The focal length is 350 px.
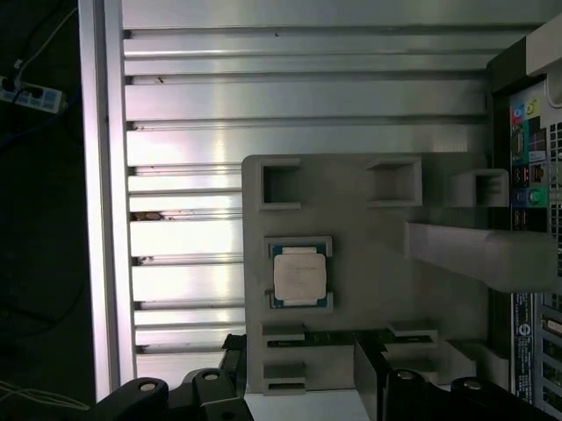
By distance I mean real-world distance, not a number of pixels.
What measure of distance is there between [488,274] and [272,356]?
0.195 metres

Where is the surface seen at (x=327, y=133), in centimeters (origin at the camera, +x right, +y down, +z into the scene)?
(4.1, -7.1, 30.6)

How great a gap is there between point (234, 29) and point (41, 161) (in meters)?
1.076

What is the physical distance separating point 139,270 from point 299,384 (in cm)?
16.9

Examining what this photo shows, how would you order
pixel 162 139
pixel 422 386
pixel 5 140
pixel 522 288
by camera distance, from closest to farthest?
pixel 422 386 → pixel 522 288 → pixel 162 139 → pixel 5 140

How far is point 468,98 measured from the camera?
30.9cm

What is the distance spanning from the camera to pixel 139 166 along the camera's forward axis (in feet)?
0.999

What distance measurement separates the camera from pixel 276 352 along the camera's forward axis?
0.997 feet

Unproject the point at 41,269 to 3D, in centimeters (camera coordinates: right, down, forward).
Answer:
(-77.7, 17.8, 111.5)

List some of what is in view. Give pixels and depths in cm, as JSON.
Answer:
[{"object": "cpu", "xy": [300, 276], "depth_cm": 28.9}]

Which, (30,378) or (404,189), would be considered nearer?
(404,189)

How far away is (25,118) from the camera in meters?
1.087

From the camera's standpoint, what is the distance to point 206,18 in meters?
0.301

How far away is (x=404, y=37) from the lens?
306 millimetres

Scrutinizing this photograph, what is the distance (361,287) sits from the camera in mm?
305

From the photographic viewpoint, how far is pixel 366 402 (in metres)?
0.121

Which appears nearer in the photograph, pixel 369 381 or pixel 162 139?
pixel 369 381

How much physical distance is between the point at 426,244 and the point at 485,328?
0.374 ft
